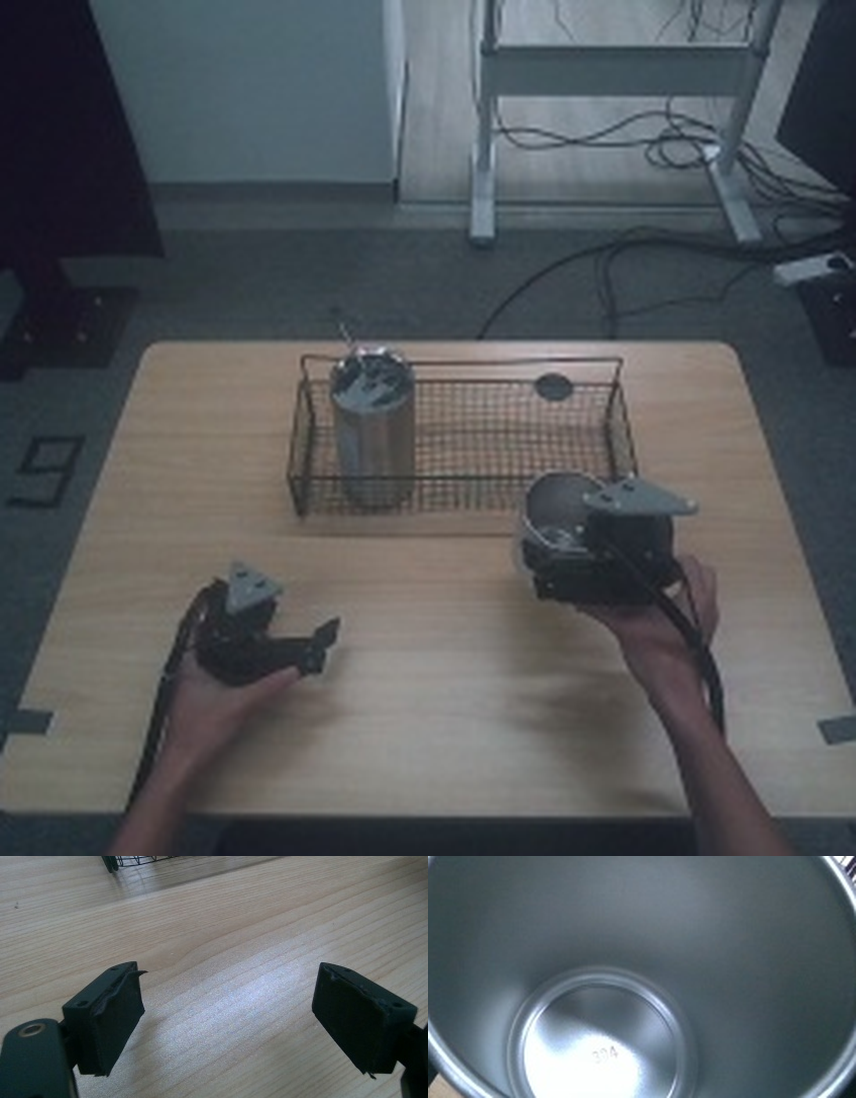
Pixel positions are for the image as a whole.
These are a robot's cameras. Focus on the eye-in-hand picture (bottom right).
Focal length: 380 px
**Question:** The surface at (745,1011) further away than the empty steel cup at (624,973)?
**Answer:** No

**Question:** Of the surface at (511,1054) and the surface at (616,990), which sits deeper in the scene? Answer in a sentence.
**Answer:** My answer is the surface at (616,990).

**Question:** What's the camera depth reading for the surface at (765,1062)? Measure in mm. Tell me briefly.
**Answer:** About 87 millimeters.

**Question:** How far is the surface at (573,966) from where the picture was taken? Measure in mm. Tell me briefly.
**Answer:** Somewhere near 125 millimeters.

